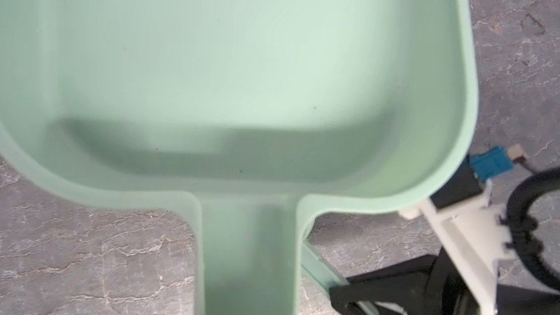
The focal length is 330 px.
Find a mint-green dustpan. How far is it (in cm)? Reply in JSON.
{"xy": [221, 63], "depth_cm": 11.6}
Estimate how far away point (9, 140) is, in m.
0.076
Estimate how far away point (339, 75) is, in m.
0.121
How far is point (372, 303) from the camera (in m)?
0.255
